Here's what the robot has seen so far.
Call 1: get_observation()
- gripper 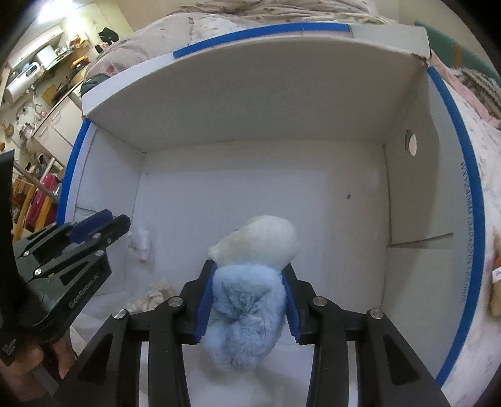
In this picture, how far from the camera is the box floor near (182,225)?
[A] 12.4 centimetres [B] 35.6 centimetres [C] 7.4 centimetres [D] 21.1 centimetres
D
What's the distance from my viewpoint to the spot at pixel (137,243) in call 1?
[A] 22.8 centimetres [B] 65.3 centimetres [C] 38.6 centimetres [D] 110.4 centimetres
A
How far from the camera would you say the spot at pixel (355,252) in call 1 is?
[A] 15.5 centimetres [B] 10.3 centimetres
A
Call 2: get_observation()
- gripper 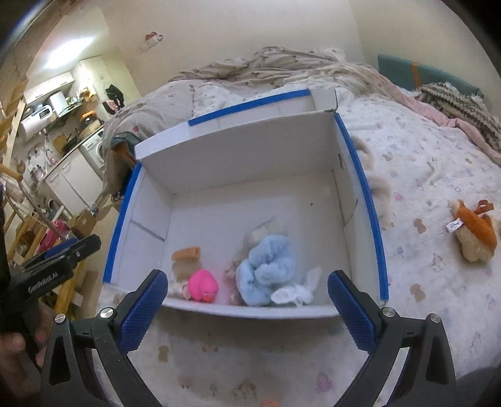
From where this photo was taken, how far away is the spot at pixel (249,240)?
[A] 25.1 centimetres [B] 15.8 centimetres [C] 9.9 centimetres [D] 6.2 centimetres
A
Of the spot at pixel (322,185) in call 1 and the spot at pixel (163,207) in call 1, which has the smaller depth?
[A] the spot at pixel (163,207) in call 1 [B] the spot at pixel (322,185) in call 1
B
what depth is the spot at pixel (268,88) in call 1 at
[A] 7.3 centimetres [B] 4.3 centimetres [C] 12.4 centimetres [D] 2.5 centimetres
C
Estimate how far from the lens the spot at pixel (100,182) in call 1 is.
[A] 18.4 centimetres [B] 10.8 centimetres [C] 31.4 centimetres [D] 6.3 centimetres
A
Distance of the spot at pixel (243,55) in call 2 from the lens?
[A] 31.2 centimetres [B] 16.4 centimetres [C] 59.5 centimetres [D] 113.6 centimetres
D
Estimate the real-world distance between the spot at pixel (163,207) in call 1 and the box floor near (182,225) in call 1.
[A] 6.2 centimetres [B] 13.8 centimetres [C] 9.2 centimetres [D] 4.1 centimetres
D
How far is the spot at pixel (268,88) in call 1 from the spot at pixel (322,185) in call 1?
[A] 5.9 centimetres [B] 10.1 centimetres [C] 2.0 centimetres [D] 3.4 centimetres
B
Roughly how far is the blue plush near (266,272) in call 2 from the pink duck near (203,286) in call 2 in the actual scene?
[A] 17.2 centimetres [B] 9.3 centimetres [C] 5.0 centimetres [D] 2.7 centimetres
B
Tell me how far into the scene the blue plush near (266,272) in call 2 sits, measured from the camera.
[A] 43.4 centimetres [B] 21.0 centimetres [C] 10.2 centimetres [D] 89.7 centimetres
B
